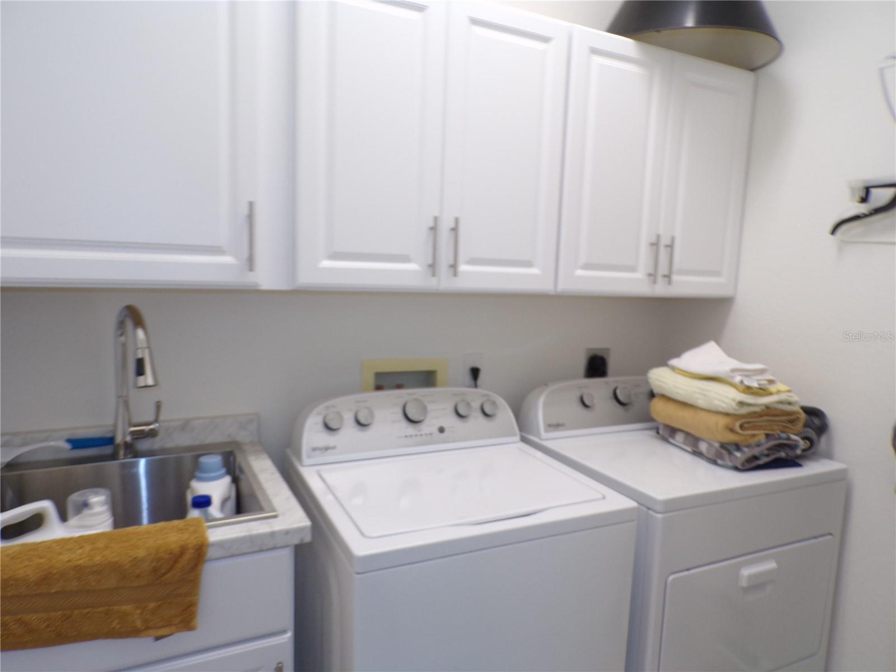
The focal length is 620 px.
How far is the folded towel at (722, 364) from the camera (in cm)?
190.2
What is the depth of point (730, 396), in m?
1.901
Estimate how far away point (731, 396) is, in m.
1.901
